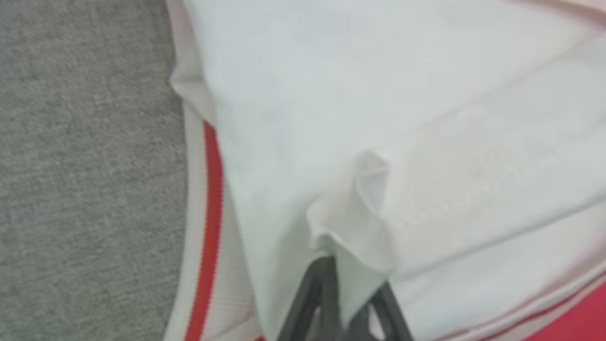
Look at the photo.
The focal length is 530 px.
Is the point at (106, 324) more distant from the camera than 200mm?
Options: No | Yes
No

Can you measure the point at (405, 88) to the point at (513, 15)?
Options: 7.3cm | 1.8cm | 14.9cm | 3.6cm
3.6cm

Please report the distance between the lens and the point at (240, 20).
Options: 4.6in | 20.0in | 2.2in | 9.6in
4.6in

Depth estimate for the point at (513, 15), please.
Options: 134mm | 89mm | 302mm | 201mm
134mm

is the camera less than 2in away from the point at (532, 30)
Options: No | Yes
No

